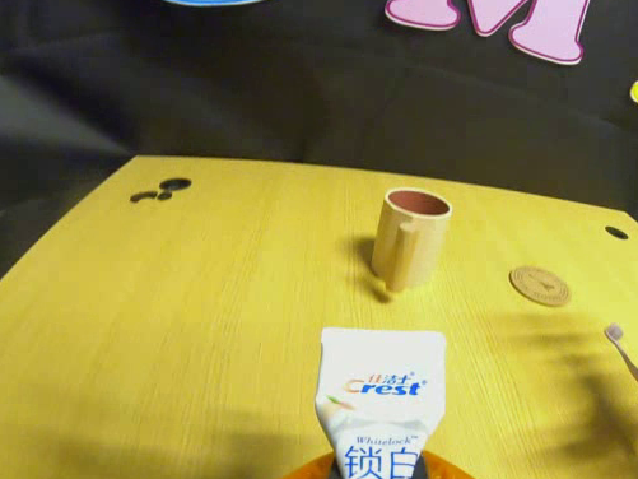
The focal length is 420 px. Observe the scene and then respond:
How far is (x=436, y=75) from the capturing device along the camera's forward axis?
43.9 cm

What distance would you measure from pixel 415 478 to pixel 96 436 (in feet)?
0.597

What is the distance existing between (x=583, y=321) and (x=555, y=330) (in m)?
0.041

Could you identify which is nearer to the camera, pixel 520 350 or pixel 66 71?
pixel 520 350

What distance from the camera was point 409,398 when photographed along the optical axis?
11.8cm

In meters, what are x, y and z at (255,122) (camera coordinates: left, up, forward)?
(0.084, 0.169, 0.500)

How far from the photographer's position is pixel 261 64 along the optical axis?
443mm

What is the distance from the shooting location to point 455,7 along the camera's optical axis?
37.3 cm

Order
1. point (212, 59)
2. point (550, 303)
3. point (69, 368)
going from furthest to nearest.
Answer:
point (212, 59) → point (550, 303) → point (69, 368)

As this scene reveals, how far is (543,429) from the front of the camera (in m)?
0.202

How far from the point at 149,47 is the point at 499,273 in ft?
1.646

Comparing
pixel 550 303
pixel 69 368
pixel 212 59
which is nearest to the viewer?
pixel 69 368

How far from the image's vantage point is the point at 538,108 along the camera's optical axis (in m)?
0.454

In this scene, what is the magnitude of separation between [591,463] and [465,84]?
1.518 ft

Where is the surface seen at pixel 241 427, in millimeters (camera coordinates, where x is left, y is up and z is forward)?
(46, -115, 200)

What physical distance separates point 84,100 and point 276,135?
28.6cm

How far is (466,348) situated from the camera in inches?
10.47

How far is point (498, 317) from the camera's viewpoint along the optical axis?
299mm

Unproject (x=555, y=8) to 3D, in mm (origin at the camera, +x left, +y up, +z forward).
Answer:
(-261, 326, 350)

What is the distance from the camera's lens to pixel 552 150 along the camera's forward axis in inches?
19.56

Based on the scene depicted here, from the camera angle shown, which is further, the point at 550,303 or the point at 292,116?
the point at 292,116

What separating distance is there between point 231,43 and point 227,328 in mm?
368

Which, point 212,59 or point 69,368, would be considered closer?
point 69,368
